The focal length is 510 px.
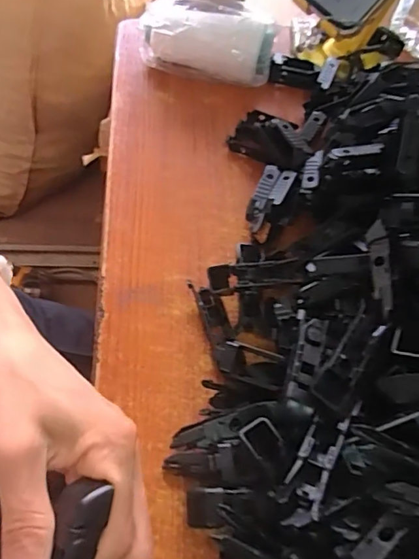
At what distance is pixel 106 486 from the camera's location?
8.39 inches

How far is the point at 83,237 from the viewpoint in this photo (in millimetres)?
1005

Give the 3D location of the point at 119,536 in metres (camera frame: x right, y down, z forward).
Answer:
(-0.037, 0.100, 0.214)

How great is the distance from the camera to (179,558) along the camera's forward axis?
11.20 inches

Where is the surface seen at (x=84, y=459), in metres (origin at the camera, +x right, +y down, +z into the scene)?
(-0.052, 0.072, 0.216)

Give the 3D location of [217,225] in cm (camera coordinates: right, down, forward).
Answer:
(0.5, -4.4, 38.5)

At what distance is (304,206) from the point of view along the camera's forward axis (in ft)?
1.230

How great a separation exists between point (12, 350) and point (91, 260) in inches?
30.82

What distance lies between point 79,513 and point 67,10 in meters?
0.672

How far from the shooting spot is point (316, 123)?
42.0cm

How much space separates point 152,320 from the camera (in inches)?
13.50

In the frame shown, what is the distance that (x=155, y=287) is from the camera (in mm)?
352

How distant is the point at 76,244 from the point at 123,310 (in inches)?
27.62

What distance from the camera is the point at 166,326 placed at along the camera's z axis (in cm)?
34.3

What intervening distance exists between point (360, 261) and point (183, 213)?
0.133 metres

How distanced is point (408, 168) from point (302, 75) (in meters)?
0.167

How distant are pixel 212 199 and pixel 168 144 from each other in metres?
0.066

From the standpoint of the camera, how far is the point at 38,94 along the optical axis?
2.581ft
